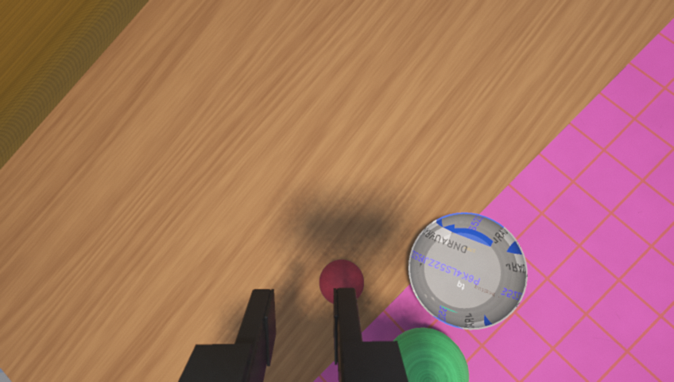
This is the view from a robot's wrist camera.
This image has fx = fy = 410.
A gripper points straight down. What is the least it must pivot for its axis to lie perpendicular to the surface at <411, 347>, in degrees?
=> 48
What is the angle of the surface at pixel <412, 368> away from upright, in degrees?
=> 66
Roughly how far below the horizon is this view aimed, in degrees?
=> 76
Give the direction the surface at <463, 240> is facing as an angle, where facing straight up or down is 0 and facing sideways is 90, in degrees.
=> 0
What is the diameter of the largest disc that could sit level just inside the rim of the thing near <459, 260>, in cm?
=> 9.2
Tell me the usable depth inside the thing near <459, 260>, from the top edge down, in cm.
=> 2.6
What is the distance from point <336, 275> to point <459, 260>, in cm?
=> 11.1
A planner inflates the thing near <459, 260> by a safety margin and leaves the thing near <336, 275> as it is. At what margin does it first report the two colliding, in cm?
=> 4.0
